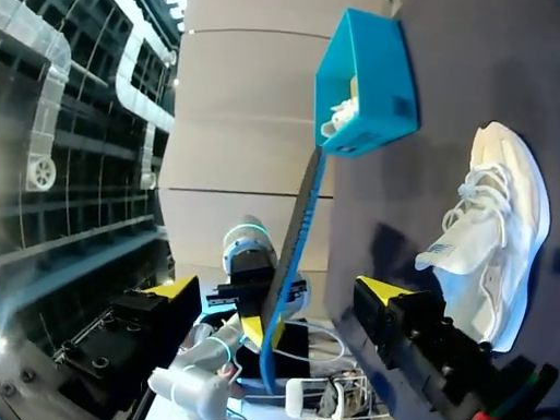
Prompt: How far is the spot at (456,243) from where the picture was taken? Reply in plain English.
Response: In camera coordinates, the spot at (456,243) has a depth of 14.7 centimeters.

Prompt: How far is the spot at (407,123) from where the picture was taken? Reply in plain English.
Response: In camera coordinates, the spot at (407,123) has a depth of 38.2 centimeters.

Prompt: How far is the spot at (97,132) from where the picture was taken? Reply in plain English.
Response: In camera coordinates, the spot at (97,132) has a depth of 421.8 centimeters.

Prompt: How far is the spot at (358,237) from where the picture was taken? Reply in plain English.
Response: In camera coordinates, the spot at (358,237) has a depth of 68.7 centimeters.

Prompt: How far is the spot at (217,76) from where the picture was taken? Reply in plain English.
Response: In camera coordinates, the spot at (217,76) has a depth of 165.5 centimeters.

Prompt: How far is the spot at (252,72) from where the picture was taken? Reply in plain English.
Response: In camera coordinates, the spot at (252,72) has a depth of 166.5 centimeters.

